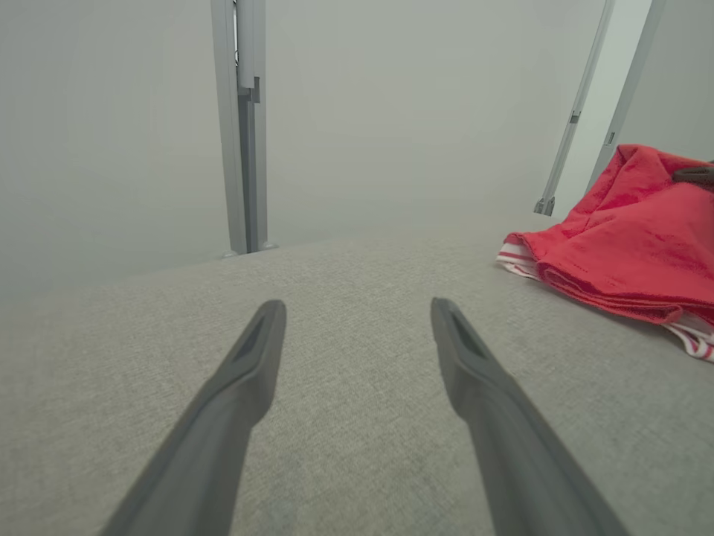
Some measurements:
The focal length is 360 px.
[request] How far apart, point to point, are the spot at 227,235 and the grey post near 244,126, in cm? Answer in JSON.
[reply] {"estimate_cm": 17}
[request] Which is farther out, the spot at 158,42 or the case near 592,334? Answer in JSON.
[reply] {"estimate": null}
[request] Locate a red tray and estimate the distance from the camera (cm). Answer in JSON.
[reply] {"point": null, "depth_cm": null}
